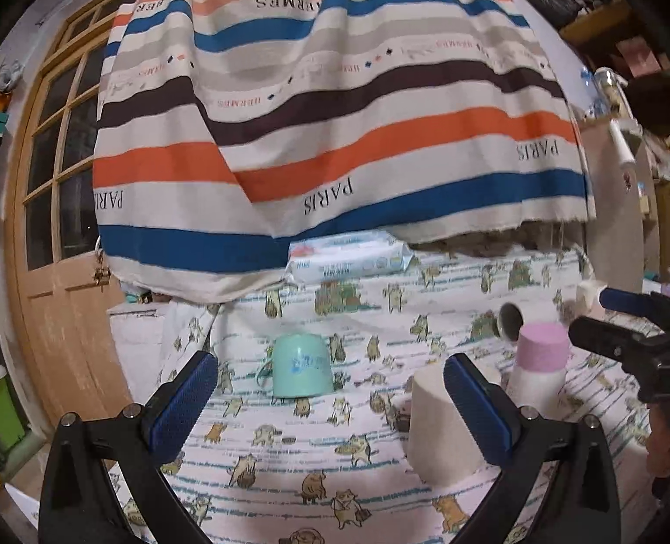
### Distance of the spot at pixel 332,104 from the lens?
442 millimetres

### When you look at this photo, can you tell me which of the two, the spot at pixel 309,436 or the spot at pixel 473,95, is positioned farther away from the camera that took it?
the spot at pixel 473,95

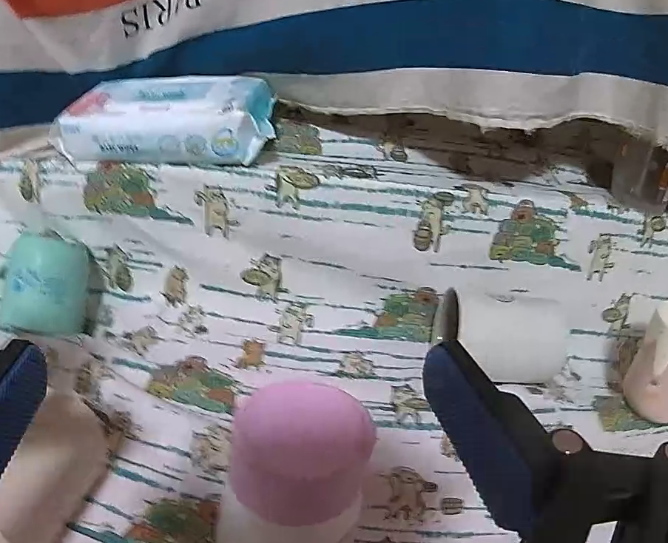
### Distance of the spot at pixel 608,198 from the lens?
426 millimetres

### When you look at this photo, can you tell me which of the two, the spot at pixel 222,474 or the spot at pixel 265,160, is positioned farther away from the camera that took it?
the spot at pixel 265,160

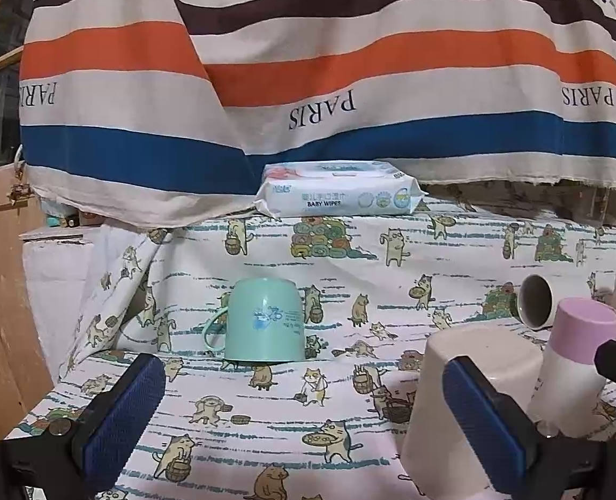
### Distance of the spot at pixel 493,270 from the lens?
438 millimetres

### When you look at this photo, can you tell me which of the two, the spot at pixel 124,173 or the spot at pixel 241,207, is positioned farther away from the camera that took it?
the spot at pixel 241,207

